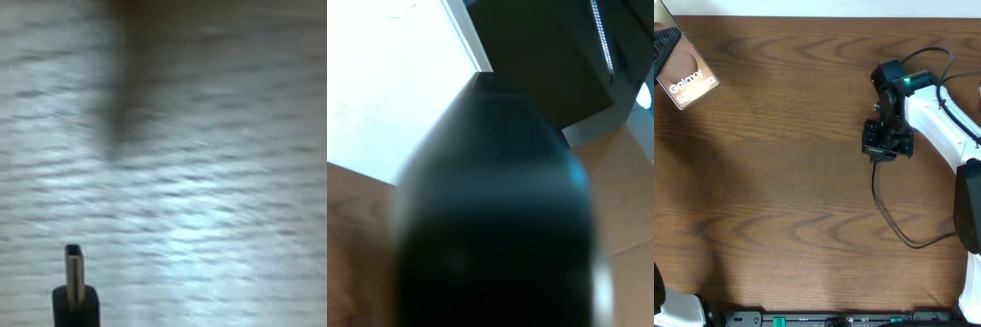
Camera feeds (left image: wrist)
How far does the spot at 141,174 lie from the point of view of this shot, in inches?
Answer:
4.7in
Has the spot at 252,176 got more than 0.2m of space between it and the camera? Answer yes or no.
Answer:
no
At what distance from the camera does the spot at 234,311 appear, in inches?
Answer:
5.4in
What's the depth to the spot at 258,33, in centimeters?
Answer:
10.4cm
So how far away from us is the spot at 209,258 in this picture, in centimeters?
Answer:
13.0cm
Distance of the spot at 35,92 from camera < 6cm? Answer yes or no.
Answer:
no
